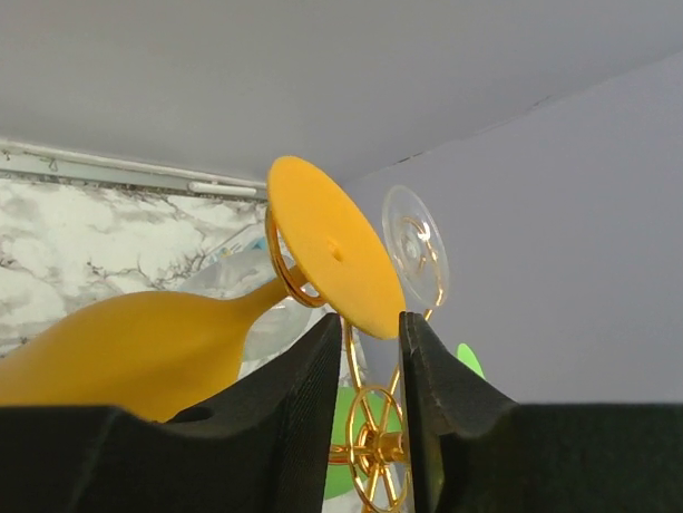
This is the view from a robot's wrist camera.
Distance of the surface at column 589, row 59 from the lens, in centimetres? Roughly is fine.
59 centimetres.
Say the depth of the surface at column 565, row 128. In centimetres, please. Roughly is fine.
72 centimetres.
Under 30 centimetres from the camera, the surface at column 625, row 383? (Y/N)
N.
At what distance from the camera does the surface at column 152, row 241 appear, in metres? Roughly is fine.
0.55 metres.
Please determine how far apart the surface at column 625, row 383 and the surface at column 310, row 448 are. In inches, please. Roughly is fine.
30 inches.
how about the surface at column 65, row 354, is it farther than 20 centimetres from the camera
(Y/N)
N.
